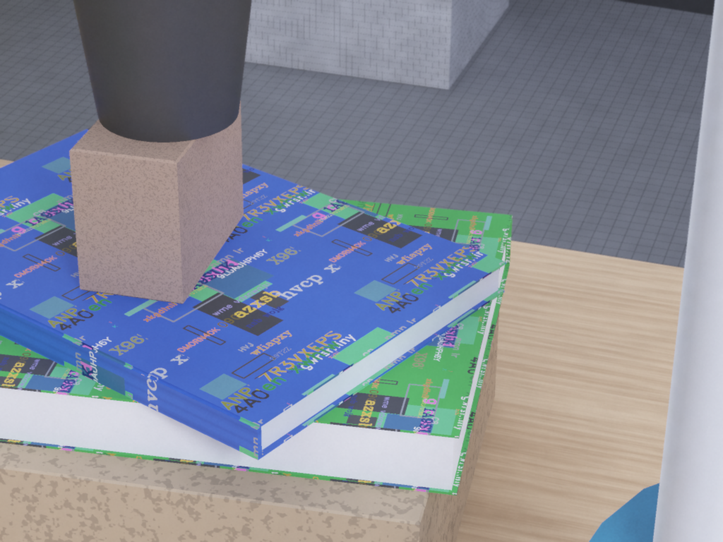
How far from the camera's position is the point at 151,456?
2.164 ft

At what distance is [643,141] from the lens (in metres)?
3.212

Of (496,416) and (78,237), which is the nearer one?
(78,237)

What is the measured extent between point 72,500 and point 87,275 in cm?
8.6

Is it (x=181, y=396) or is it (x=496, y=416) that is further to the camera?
(x=496, y=416)

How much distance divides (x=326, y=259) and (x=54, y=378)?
119mm

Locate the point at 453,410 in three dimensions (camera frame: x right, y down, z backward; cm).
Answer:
(3.3, 4.9, -64.4)

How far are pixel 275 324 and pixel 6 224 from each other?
136 mm

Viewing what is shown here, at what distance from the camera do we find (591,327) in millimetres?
897

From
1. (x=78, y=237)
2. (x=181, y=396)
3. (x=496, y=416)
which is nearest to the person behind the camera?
(x=181, y=396)

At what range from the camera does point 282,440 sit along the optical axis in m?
0.625

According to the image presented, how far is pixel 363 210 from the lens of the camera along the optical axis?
29.42 inches

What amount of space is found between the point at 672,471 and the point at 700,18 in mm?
3369

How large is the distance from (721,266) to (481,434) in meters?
0.378

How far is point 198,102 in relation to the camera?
65.8cm

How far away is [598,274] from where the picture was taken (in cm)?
94.3

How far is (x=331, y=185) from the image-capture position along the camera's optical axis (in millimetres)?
3048

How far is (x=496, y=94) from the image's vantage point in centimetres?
338.7

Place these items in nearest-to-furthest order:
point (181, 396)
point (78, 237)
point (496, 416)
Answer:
point (181, 396) → point (78, 237) → point (496, 416)

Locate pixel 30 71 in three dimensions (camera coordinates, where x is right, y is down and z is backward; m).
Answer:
(-0.631, -0.380, -3.461)

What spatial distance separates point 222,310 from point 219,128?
0.221 ft

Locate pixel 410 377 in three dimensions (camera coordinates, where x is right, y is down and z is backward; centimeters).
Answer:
(1.8, 3.9, -66.2)
